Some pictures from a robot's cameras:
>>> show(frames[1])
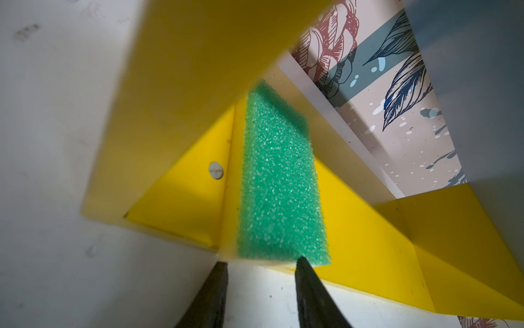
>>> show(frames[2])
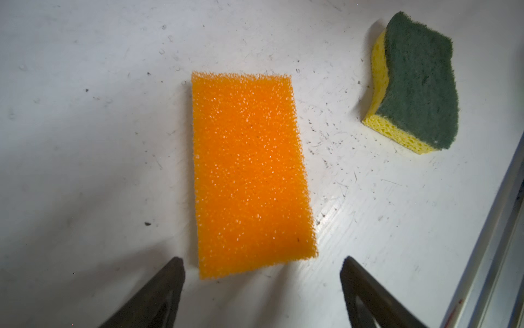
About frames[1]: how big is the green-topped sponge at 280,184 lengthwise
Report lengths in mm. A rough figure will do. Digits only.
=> 107
